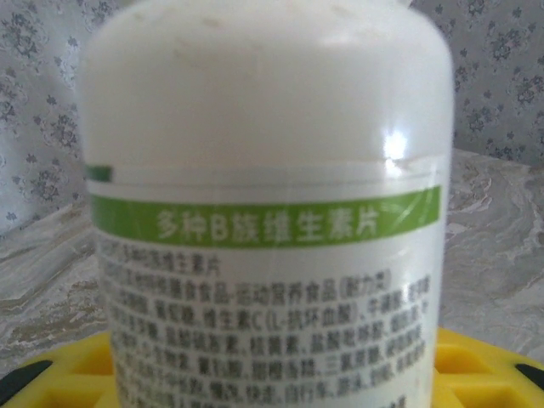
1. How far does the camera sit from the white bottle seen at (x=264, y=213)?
4.0 cm
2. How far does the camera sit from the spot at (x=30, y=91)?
44.1 cm
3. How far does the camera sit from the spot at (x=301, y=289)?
4.1 cm
